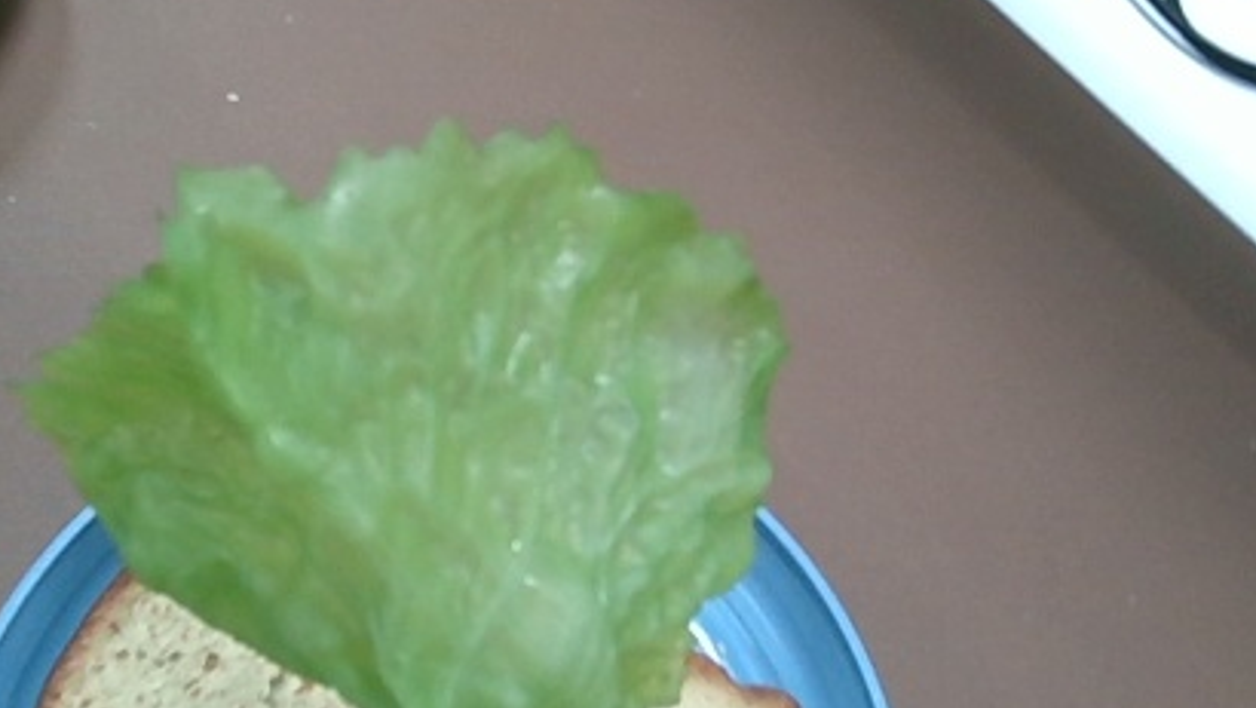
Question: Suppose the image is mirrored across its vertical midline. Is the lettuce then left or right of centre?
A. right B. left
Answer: A. right

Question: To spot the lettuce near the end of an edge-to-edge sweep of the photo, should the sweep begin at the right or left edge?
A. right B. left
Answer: A. right

